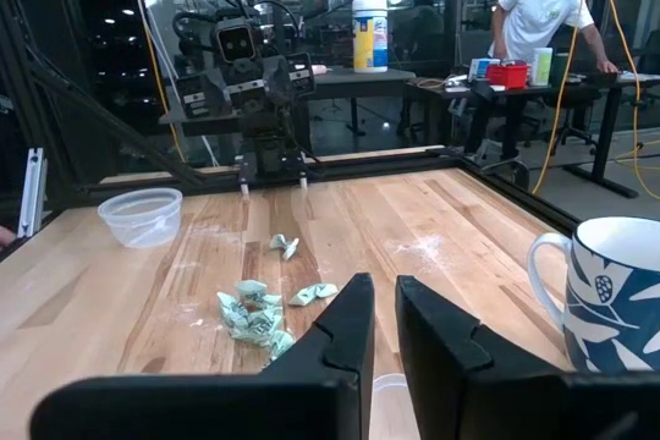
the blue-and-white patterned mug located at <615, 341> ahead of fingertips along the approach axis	4.8in
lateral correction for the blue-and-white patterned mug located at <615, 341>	Right
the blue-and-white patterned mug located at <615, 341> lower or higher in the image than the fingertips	Lower
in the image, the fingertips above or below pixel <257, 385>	Above
